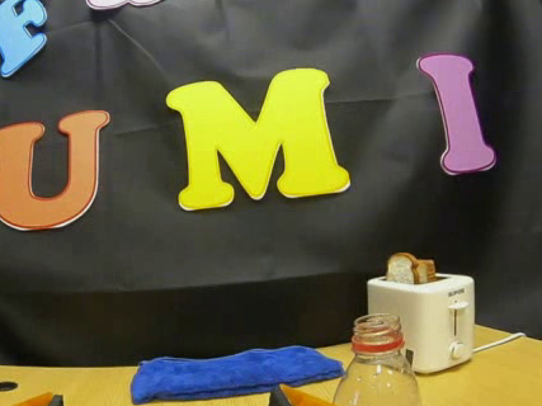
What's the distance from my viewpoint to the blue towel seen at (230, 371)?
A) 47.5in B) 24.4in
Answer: B) 24.4in
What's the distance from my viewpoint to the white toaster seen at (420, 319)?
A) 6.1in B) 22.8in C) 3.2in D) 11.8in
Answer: B) 22.8in
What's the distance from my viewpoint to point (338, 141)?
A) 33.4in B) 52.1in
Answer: A) 33.4in
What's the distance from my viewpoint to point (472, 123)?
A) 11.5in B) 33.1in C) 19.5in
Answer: B) 33.1in
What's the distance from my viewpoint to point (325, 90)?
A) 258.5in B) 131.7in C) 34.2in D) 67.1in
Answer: C) 34.2in
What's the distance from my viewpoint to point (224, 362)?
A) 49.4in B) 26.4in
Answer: B) 26.4in
